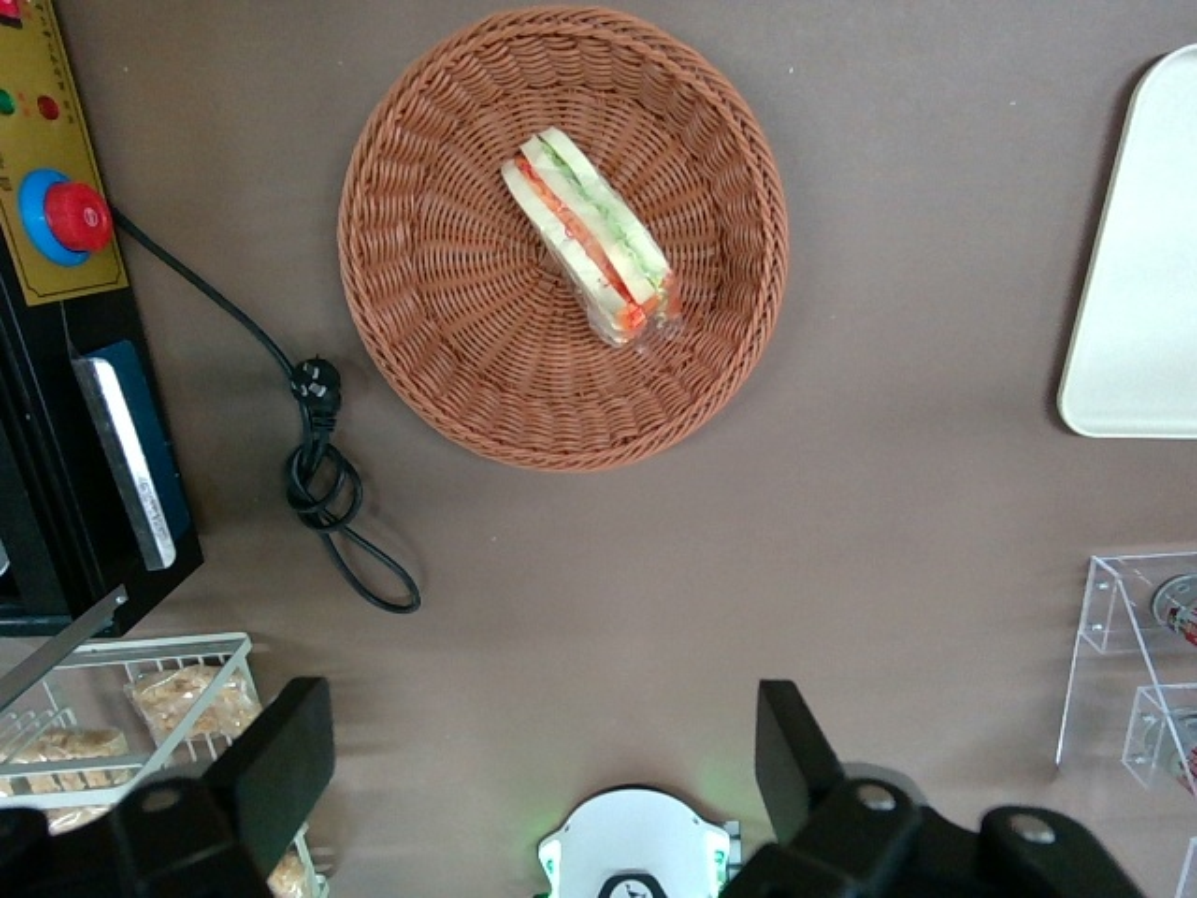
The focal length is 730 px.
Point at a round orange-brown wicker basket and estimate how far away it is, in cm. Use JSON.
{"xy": [451, 375], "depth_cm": 53.0}
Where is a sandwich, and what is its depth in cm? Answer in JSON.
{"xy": [590, 232], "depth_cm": 42.9}
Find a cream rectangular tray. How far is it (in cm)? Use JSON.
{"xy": [1141, 281], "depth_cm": 51.5}
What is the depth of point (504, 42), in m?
0.434
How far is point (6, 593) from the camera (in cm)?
49.4
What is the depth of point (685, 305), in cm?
52.0
